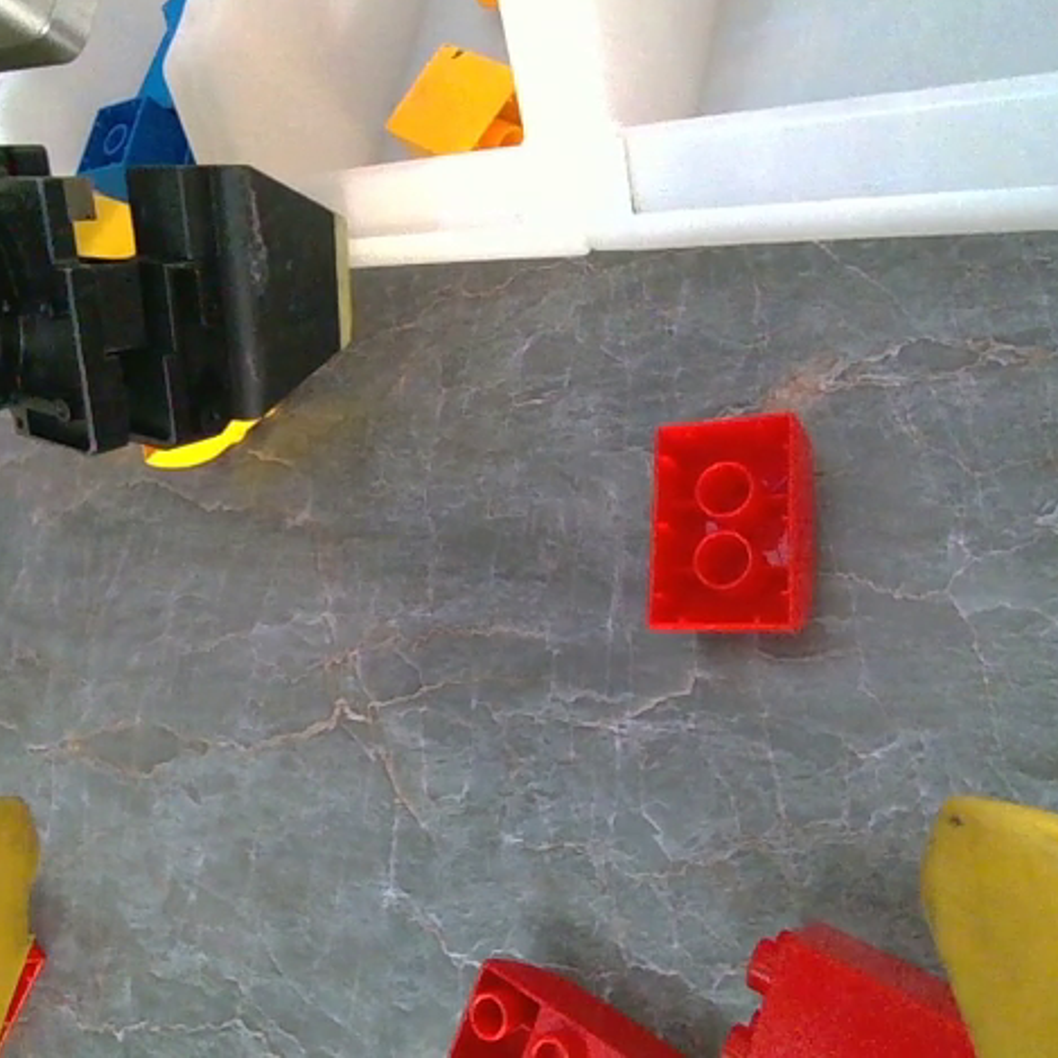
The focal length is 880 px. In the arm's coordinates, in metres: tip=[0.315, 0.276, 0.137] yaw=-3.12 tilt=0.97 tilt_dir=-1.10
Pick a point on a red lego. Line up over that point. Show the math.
Red lego: at (842, 1000)
Where the gripper would land: (777, 852)
Error right in the picture ≈ 0.016 m
Error up in the picture ≈ -0.023 m
Picture right, in the arm's axes = (cos(yaw), sin(yaw)) = (cos(-3.12), sin(-3.12)) = (-1.000, -0.022)
Picture up, in the arm's axes = (-sin(yaw), cos(yaw)) = (0.022, -1.000)
Move = error right × picture right + error up × picture up = 0.016 × (-1.000, -0.022) + (-0.023) × (0.022, -1.000) = (-0.017, 0.023) m
Goal = tip + move = (0.315, 0.276) + (-0.017, 0.023) = (0.298, 0.299) m
Length of the move = √((-0.017)² + 0.023²) = 0.029 m
Already lined up (within 0.02 m)? 0.029 ≥ 0.02, so no
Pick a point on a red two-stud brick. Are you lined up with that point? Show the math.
Red two-stud brick: at (732, 551)
Where the gripper would land: (777, 852)
Error right in the picture ≈ 0.003 m
Error up in the picture ≈ 0.061 m
Picture right, in the arm's axes = (cos(yaw), sin(yaw)) = (cos(-3.12), sin(-3.12)) = (-1.000, -0.022)
Picture up, in the arm's axes = (-sin(yaw), cos(yaw)) = (0.022, -1.000)
Move = error right × picture right + error up × picture up = 0.003 × (-1.000, -0.022) + 0.061 × (0.022, -1.000) = (-0.002, -0.061) m
Goal = tip + move = (0.315, 0.276) + (-0.002, -0.061) = (0.313, 0.215) m
Length of the move = √((-0.002)² + (-0.061)²) = 0.061 m
Lined up (within 0.02 m)? 0.061 ≥ 0.02, so no
